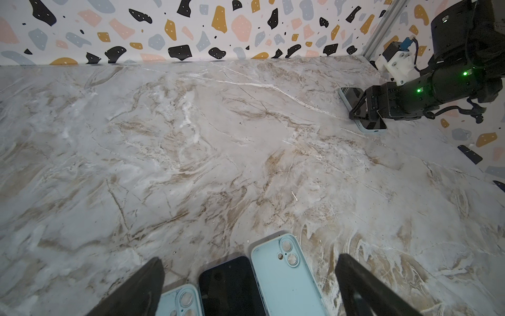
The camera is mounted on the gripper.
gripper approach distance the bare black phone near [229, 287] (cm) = 7.7
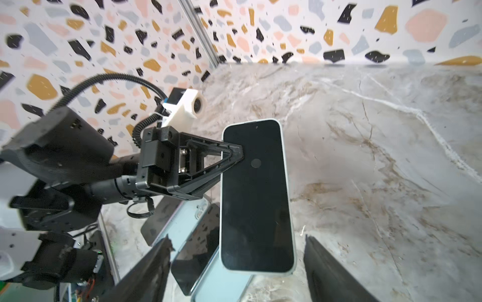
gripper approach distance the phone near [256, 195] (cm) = 7.7
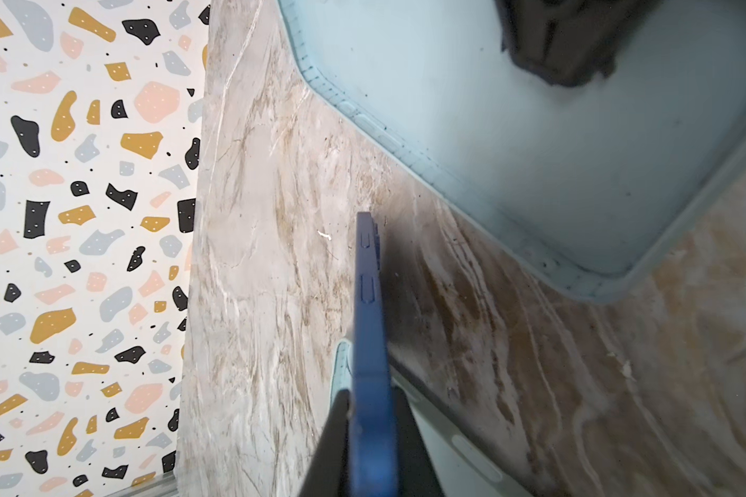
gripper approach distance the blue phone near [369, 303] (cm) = 1.6
